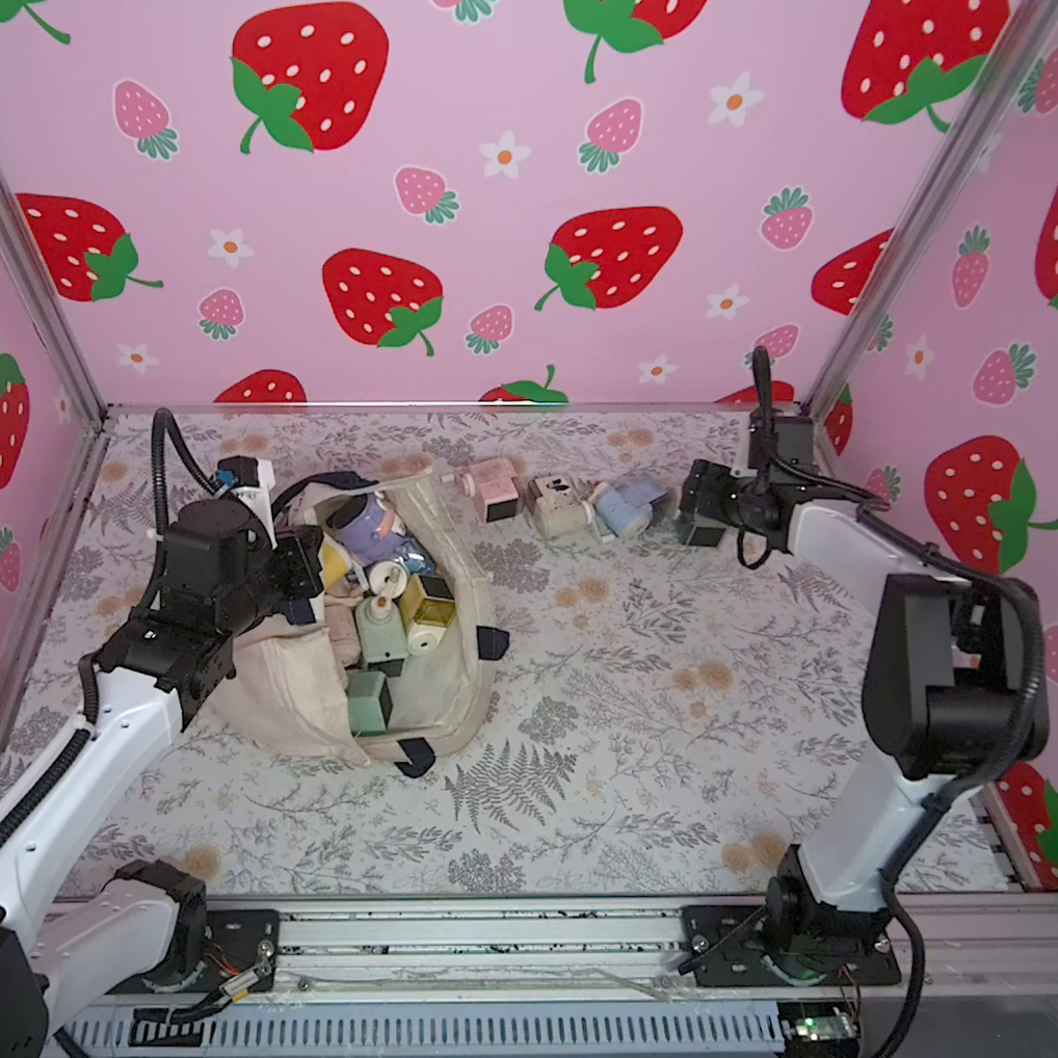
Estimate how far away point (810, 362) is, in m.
1.216
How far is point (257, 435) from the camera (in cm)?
120.6
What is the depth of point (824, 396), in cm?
123.7
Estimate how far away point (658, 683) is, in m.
0.941
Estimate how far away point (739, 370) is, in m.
1.221
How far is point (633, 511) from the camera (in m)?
1.049
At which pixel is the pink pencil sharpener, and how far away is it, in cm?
(495, 478), 107.6 cm
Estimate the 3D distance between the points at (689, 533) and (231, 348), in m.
0.733
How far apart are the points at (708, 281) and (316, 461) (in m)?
0.638
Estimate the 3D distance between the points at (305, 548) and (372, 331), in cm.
54.8
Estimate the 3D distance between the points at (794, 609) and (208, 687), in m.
0.787
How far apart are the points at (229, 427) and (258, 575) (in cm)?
58.4
